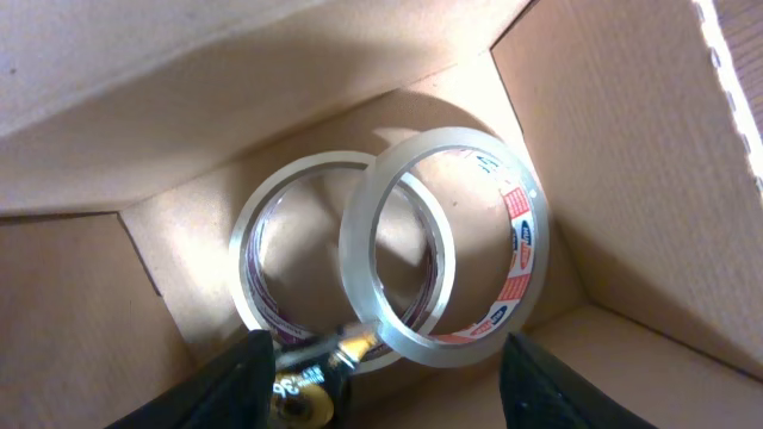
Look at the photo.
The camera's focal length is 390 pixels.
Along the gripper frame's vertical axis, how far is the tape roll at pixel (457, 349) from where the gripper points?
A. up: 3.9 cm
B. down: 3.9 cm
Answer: B.
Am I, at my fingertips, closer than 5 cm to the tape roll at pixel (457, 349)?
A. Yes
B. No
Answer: B.
